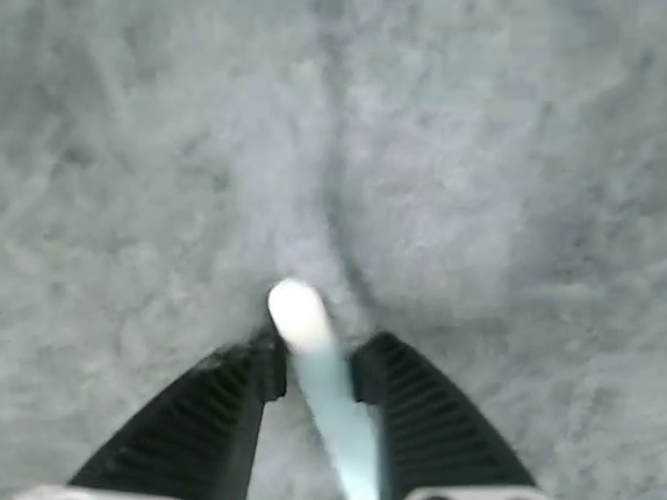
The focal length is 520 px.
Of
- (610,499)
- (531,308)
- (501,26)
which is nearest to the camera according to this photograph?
(501,26)

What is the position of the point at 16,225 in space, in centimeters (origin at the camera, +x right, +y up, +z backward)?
(-6.5, 0.5, -10.9)

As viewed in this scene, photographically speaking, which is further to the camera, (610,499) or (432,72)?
(610,499)

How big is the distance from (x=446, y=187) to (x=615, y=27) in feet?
0.13

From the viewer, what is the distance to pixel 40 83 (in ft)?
0.32

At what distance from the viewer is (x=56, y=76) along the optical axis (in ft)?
0.32

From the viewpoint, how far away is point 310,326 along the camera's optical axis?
4.55 inches

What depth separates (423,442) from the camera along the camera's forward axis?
0.09 m

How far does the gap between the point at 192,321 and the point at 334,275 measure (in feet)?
0.11

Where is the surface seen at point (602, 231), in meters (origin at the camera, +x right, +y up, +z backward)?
(0.055, 0.004, -0.107)

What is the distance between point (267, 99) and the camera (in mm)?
98

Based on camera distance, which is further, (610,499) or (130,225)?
(610,499)

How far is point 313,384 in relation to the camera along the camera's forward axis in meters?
0.12

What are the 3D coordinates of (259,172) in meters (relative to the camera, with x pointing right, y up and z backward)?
(-0.015, 0.015, -0.104)

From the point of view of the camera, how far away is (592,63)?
0.10 metres

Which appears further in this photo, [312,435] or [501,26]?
[312,435]

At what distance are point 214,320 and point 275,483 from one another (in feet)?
0.16

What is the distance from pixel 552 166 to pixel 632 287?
0.111 ft

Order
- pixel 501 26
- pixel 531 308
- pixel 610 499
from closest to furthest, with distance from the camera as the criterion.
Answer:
pixel 501 26, pixel 531 308, pixel 610 499

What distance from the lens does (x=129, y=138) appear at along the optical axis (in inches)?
3.99

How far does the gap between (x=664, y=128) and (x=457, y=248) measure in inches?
1.74

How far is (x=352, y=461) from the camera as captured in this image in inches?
4.97

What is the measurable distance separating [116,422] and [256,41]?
0.10 metres
